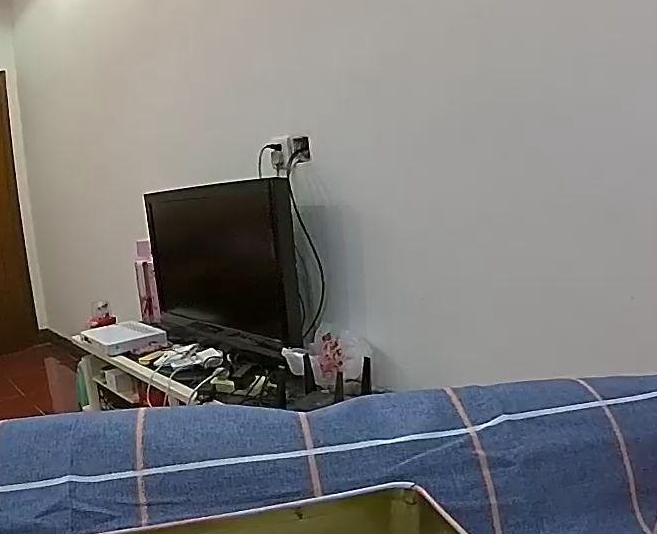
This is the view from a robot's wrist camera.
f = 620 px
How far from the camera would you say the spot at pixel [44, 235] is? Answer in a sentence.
I'd say 3.90 m.
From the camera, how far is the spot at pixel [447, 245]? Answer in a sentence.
I'd estimate 1.36 m.
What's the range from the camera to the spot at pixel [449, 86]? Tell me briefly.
Roughly 1.30 m from the viewpoint.
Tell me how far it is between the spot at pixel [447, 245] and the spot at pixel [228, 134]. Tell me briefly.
Best guess: 0.94 m.
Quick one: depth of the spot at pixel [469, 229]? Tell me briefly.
Somewhere near 1.31 m.
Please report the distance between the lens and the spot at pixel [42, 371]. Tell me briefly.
Close to 3.55 m.
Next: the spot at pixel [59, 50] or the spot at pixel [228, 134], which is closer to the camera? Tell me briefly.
Closer: the spot at pixel [228, 134]
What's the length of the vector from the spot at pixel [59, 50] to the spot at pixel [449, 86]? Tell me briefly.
Roughly 2.75 m in a straight line.
